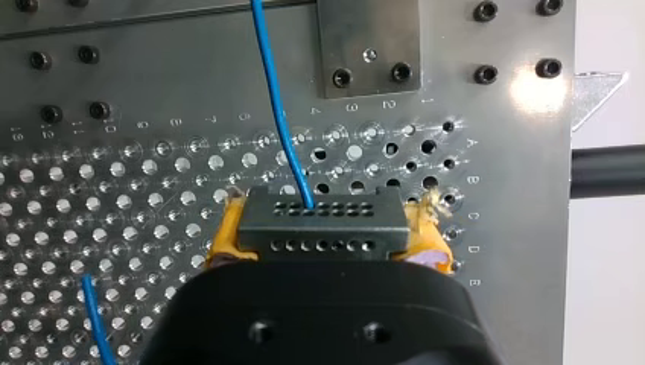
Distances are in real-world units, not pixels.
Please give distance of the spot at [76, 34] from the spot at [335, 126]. roughly 15.4 cm
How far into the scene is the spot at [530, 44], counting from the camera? roughly 23.0 cm
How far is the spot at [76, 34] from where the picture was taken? roughly 25.6 cm
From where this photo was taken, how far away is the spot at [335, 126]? roughly 25.1 cm
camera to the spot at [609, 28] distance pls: roughly 25.6 cm
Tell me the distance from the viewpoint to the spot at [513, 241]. roughly 25.5 cm
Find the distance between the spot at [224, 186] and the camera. roughly 26.7 cm
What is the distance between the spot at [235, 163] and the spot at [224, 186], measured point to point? roughly 1.5 cm
